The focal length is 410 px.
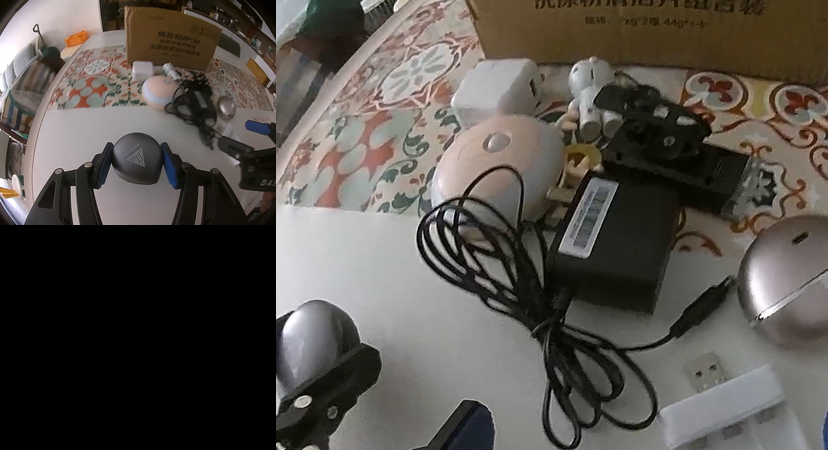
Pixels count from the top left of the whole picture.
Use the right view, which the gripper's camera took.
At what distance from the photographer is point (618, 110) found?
0.162m

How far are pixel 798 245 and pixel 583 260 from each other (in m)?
0.079

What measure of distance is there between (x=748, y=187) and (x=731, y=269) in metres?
0.037

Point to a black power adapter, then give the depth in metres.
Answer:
(618, 245), 0.148 metres

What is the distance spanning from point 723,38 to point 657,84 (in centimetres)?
5.0

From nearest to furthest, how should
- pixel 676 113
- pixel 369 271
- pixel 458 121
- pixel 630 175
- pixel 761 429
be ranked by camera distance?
pixel 761 429 → pixel 676 113 → pixel 630 175 → pixel 369 271 → pixel 458 121

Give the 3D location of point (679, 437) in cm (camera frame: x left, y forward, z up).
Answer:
(-4.0, 11.9, -7.0)

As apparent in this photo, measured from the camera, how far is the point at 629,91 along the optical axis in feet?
0.545

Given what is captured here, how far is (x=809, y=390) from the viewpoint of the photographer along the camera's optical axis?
0.124m

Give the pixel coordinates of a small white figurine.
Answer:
(592, 94)

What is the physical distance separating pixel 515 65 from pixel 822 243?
193mm

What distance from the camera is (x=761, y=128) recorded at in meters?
0.200

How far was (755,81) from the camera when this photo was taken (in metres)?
0.221

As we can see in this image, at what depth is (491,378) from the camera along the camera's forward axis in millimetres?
165

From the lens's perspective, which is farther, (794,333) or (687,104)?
(687,104)

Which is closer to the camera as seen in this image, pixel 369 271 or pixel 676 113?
pixel 676 113

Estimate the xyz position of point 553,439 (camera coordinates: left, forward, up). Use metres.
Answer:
(0.003, 0.134, -0.075)

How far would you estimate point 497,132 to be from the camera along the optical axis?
19.6 centimetres

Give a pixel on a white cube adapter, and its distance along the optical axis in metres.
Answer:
(494, 92), 0.229 metres

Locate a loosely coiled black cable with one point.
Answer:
(551, 336)

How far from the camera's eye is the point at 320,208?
270mm
